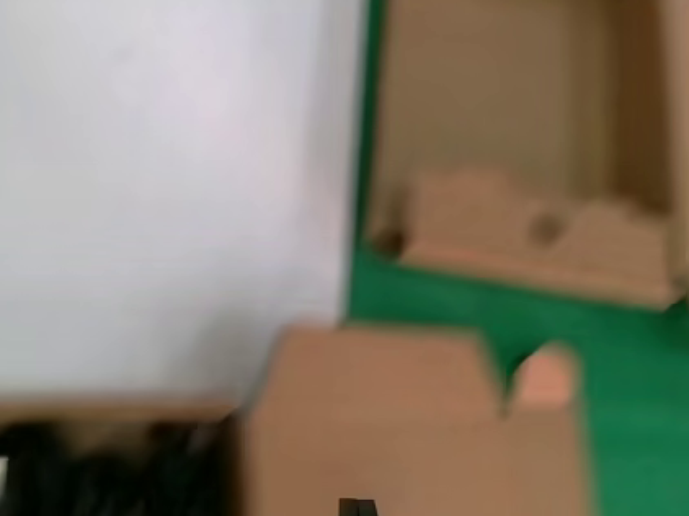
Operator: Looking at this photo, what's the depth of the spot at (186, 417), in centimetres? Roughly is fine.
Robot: About 29 cm.
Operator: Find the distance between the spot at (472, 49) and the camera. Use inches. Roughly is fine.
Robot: About 17 in.
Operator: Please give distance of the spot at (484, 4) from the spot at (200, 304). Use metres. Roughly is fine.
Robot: About 0.29 m.
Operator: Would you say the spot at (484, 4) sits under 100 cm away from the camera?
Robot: Yes.
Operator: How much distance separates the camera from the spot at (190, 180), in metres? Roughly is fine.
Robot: About 0.36 m.
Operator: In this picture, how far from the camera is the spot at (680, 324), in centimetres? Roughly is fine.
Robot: About 44 cm.
